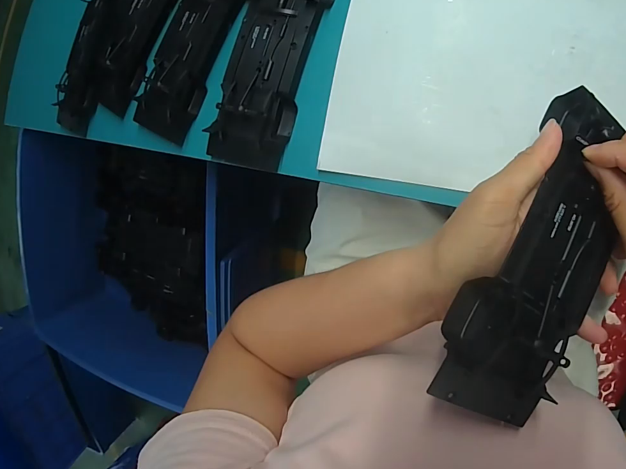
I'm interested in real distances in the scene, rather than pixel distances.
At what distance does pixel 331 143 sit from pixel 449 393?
0.712ft

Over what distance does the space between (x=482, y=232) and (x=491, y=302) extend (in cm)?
3.6

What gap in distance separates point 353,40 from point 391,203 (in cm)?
16.6

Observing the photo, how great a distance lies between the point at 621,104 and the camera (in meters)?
0.243

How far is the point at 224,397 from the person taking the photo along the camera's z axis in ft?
0.884

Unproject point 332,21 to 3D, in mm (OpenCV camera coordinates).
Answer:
(6, -182, 308)

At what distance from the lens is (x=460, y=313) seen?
183 mm

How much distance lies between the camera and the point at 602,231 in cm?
17.7

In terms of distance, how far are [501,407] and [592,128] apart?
0.538 feet

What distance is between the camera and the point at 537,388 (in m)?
0.180

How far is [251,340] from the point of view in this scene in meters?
0.296

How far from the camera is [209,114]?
34.7 cm

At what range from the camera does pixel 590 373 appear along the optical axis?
36.2cm

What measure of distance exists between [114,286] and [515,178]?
1.136 meters

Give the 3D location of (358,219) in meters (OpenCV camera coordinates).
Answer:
(0.049, -0.015, 0.416)

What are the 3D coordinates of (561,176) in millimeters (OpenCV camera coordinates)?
(126, -30, 172)

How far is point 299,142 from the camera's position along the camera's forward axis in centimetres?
32.8
